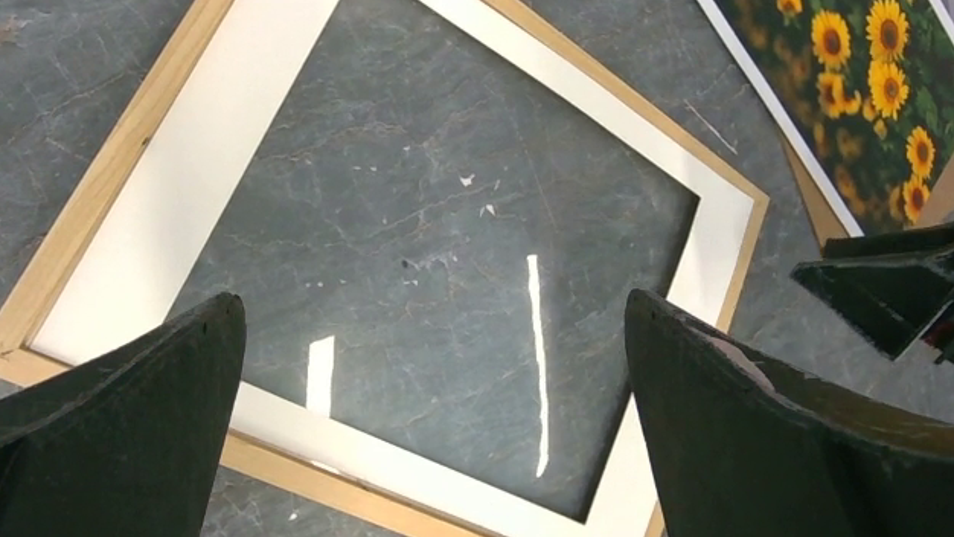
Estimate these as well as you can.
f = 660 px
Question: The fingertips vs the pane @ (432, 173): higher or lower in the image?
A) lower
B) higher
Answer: A)

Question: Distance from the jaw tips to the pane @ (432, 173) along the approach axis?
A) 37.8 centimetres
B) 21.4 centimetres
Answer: B)

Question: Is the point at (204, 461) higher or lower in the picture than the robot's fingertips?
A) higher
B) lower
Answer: B)

